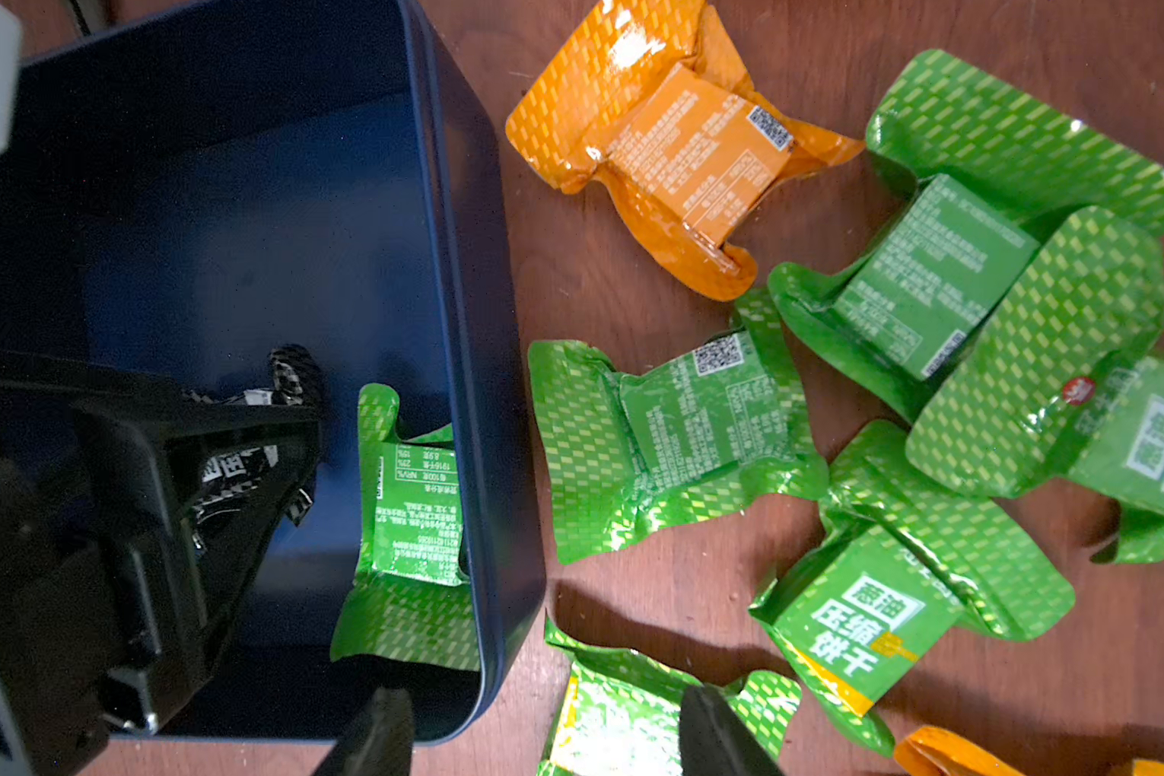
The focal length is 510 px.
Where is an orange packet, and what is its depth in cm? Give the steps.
Position in the image: (646, 113)
Opposite edges: (571, 36), (764, 194)
Size in pixels = √((764 − 571)² + (194 − 36)²) = 249 px
Physical size ≈ 6.9 cm
Depth = focal length × physical size ÷ size in pixels = 510 × 6.9 ÷ 249 = 14.1 cm
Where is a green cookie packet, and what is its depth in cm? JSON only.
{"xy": [408, 618], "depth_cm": 16.4}
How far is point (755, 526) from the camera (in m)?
0.163
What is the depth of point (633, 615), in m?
0.174
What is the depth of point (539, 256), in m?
0.172
